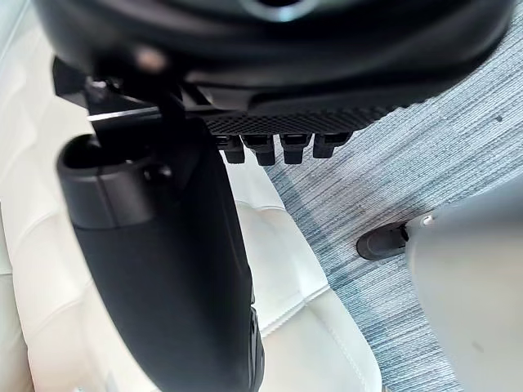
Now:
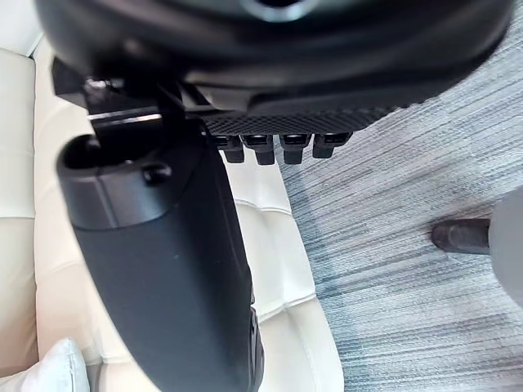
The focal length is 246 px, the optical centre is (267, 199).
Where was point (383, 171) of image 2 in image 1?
[366, 151]
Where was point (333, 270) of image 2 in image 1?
[339, 258]
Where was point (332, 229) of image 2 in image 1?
[329, 218]
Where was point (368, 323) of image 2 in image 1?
[387, 303]
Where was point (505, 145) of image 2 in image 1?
[472, 101]
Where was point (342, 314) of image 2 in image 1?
[359, 300]
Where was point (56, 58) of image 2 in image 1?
on the gripper
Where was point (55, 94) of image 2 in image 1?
on the gripper
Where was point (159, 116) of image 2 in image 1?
on the gripper
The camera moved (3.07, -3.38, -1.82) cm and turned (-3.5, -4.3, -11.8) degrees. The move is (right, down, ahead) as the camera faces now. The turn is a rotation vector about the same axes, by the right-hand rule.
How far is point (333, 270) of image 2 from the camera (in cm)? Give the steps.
Same point in image 1: (339, 258)
Lens distortion: small
Corrected for the turn = (339, 258) rotated by (3.5, 4.3, 11.8) degrees = (346, 259)
Parallax in x = 346 - 333 = 13 px
Pixels from centre = 346 - 267 = 79 px
Depth = (focal length * move right - pixels from centre * move ahead) / parallax = (246 * 3.07 - 79 * (-1.82)) / 13 = (755.22 - (-143.78)) / 13 = 899 / 13 = 69.2 cm
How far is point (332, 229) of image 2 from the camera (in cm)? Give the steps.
Same point in image 1: (329, 218)
Lens distortion: small
Corrected for the turn = (329, 218) rotated by (3.5, 4.3, 11.8) degrees = (345, 218)
Parallax in x = 345 - 332 = 13 px
Pixels from centre = 345 - 267 = 78 px
Depth = (focal length * move right - pixels from centre * move ahead) / parallax = (246 * 3.07 - 78 * (-1.82)) / 13 = (755.22 - (-141.96)) / 13 = 897.18 / 13 = 69.0 cm
